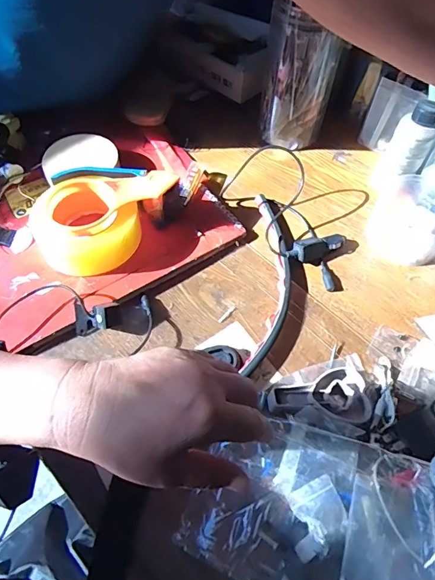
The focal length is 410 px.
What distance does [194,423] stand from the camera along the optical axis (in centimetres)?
22.2

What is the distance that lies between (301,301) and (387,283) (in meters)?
0.112

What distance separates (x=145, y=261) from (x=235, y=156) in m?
0.245

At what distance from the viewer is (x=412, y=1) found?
0.246 m

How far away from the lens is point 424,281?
0.501m

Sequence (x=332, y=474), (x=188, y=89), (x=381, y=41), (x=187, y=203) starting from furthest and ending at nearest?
1. (x=188, y=89)
2. (x=187, y=203)
3. (x=332, y=474)
4. (x=381, y=41)

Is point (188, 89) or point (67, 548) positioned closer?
point (67, 548)

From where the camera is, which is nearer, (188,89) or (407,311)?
(407,311)

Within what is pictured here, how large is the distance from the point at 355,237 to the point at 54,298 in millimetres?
383

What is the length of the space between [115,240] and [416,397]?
35.0 centimetres

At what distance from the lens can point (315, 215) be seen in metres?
0.548

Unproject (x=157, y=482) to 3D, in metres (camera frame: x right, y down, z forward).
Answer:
(-0.034, 0.107, 0.231)

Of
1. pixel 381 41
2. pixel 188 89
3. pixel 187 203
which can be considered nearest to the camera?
pixel 381 41

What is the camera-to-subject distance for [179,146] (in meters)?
0.596

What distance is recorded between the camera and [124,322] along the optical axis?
0.435 m

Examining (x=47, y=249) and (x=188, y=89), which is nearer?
(x=47, y=249)

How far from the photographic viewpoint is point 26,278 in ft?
1.470

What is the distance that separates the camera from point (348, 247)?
52.1 centimetres

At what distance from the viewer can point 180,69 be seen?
2.200 feet

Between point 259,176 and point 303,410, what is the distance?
339 mm

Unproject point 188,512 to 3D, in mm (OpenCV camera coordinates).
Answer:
(-25, 185, 350)

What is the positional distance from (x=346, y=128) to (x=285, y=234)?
0.285m

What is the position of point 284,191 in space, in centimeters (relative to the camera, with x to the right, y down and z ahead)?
(9.6, -14.3, 58.2)
